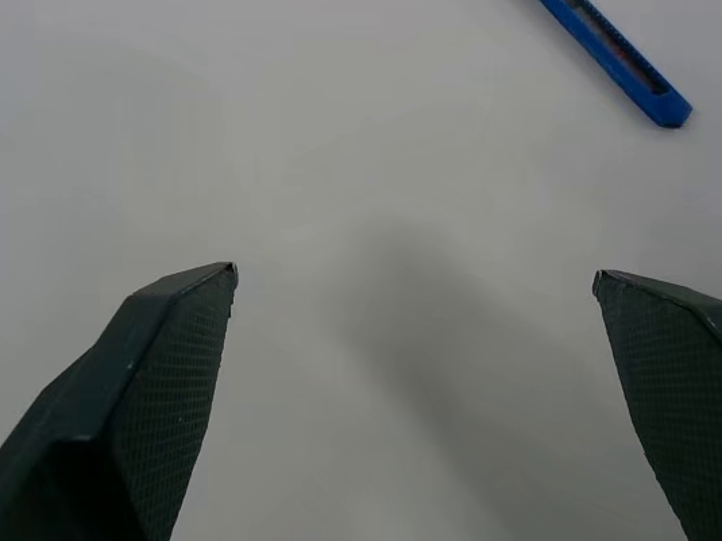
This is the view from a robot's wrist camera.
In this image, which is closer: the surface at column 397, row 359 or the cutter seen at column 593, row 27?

surface at column 397, row 359

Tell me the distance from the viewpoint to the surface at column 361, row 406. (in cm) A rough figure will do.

13

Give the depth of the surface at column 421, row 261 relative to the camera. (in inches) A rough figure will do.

6

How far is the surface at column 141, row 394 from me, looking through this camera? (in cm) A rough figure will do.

6

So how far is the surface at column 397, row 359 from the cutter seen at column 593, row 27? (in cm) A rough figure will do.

14

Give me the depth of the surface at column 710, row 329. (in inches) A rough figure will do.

3

